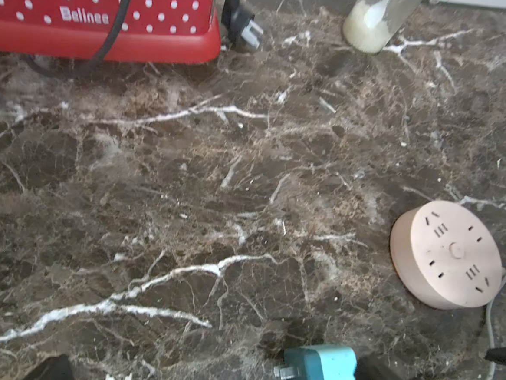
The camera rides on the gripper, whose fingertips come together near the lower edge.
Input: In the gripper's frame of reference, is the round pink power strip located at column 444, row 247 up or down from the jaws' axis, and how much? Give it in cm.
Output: down by 7.7
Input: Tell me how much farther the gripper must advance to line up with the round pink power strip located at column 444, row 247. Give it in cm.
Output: 17.8
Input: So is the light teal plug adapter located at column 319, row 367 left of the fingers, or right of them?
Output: right
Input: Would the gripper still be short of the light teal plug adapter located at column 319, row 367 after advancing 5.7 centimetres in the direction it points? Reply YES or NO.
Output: YES
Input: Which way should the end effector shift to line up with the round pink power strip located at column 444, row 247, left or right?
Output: right
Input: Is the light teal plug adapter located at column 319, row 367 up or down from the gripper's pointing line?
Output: down
